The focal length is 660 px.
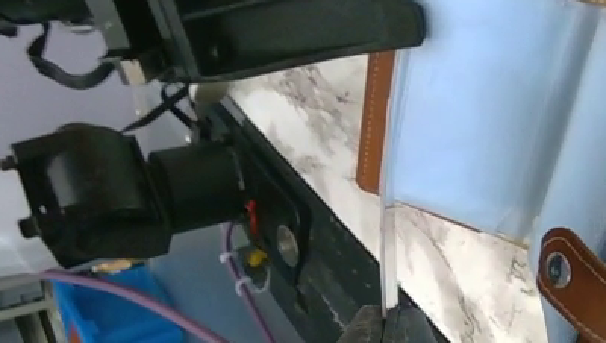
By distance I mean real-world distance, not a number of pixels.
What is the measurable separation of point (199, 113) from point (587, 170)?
0.420 meters

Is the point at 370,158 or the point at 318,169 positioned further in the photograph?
the point at 318,169

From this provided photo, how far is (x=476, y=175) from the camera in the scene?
0.243 metres

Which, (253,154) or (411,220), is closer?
(411,220)

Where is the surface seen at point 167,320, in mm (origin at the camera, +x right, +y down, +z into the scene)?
(-163, 184, 831)

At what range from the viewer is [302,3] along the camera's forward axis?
0.230 metres

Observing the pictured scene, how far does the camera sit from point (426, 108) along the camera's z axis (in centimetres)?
24.1

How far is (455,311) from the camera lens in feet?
1.025

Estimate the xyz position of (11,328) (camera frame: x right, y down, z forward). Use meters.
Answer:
(-1.034, 0.573, 2.528)

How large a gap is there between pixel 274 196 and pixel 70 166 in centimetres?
12.9

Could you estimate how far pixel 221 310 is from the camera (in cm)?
68.4

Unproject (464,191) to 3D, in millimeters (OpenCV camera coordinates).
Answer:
(62, 8, 248)

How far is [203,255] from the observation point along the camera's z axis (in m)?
0.702

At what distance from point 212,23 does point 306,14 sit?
0.033 metres

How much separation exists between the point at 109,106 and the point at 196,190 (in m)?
0.323

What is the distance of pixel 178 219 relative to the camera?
1.597ft

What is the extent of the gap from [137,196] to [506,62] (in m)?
0.293

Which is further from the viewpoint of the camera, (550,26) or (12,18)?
(12,18)

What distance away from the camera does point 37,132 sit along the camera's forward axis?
0.747 m

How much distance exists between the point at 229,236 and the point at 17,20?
0.343 m

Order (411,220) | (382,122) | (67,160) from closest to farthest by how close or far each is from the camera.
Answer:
(382,122), (411,220), (67,160)

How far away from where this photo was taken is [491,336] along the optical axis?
29.0 centimetres

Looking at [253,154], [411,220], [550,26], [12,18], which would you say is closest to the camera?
[550,26]
